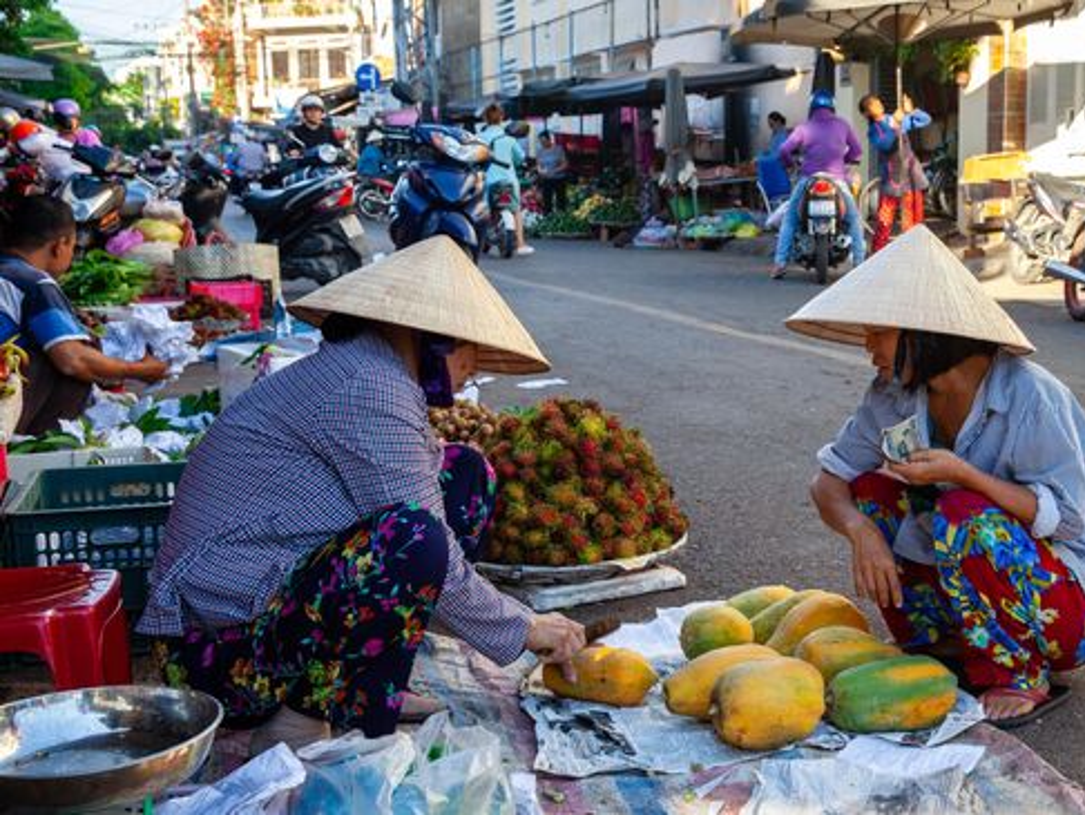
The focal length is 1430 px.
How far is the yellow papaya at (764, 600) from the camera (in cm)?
388.1
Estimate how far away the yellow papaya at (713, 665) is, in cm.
330.9
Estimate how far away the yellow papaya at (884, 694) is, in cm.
317.8
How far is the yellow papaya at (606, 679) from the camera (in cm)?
335.4
